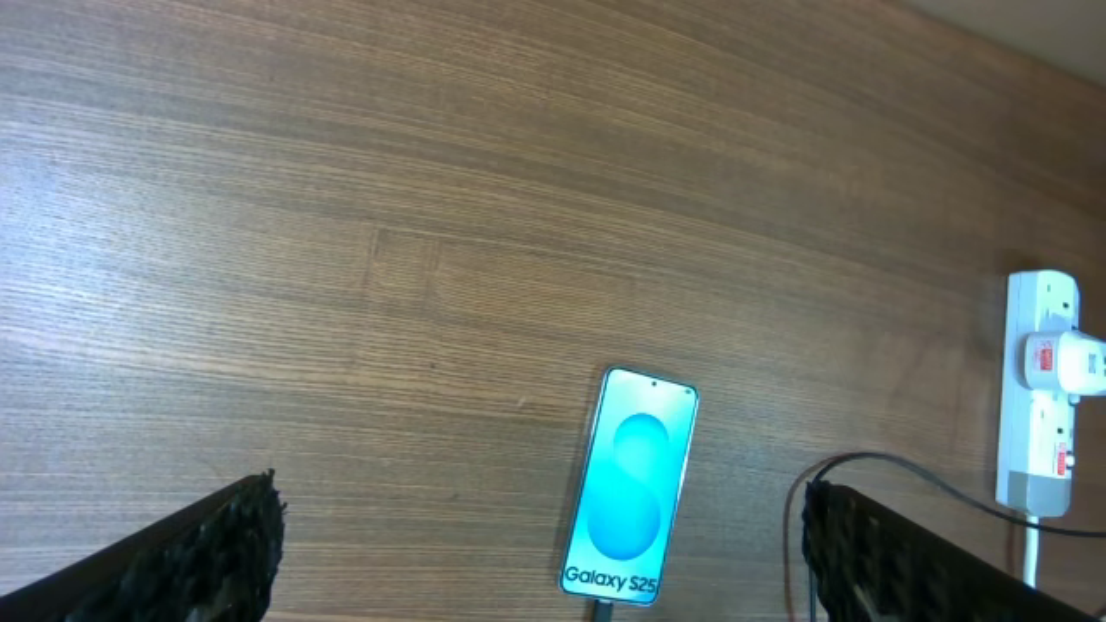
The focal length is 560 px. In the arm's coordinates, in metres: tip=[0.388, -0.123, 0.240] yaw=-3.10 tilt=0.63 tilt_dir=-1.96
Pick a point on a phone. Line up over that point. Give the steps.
Phone: at (647, 406)
Where the gripper would land: (427, 411)
Offset right in the picture ≈ 0.142 m
Offset up in the picture ≈ 0.002 m
Picture right, in the arm's axes = (cos(yaw), sin(yaw)) = (cos(-3.10), sin(-3.10)) = (-0.999, -0.042)
Picture up, in the arm's axes = (-sin(yaw), cos(yaw)) = (0.042, -0.999)
Move = offset right × picture right + offset up × picture up = 0.142 × (-0.999, -0.042) + 0.002 × (0.042, -0.999) = (-0.142, -0.008) m
Goal = tip + move = (0.388, -0.123) + (-0.142, -0.008) = (0.246, -0.131) m
Distance to move = √((-0.142)² + (-0.008)²) = 0.142 m
Lined up before the move (within 0.02 m)? 0.142 ≥ 0.02, so no
